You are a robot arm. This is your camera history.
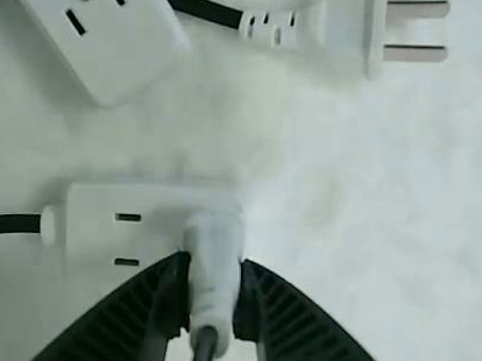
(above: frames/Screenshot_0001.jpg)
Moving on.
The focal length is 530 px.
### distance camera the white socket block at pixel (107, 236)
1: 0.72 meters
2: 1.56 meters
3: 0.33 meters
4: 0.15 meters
4

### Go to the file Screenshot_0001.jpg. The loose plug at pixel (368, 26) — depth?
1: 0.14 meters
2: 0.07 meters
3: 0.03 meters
1

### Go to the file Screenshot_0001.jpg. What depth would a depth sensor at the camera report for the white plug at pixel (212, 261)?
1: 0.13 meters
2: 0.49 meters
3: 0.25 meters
1

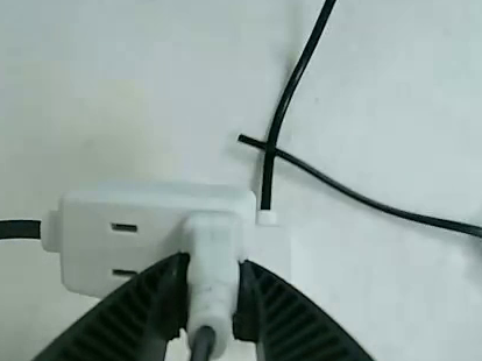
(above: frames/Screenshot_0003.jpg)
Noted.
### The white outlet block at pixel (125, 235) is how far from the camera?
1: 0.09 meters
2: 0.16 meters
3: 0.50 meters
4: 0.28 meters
2

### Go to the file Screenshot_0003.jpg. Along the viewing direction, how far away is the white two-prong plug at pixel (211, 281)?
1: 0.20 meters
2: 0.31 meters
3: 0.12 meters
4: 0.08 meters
3

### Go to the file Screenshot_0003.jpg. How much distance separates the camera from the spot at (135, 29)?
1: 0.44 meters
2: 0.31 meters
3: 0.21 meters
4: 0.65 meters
2

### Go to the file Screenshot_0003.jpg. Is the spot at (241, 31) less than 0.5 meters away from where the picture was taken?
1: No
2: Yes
2

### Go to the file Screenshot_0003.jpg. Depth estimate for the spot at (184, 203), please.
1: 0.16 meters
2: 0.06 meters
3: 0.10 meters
1

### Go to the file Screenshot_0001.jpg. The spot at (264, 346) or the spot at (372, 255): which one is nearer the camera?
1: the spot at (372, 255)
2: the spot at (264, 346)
2

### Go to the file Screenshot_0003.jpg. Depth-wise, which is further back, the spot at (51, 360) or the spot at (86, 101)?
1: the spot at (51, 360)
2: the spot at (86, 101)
2

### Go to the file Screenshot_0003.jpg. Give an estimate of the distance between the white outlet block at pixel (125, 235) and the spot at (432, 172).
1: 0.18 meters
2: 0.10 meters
1

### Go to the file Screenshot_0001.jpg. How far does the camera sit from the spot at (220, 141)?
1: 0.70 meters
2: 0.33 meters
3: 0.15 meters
3

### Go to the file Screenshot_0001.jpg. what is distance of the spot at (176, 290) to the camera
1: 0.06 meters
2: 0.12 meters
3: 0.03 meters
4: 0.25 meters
2

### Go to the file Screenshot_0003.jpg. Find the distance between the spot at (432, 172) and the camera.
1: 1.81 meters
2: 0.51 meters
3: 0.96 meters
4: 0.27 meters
4

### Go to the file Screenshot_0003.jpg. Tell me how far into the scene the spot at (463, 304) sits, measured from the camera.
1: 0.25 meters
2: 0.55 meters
1

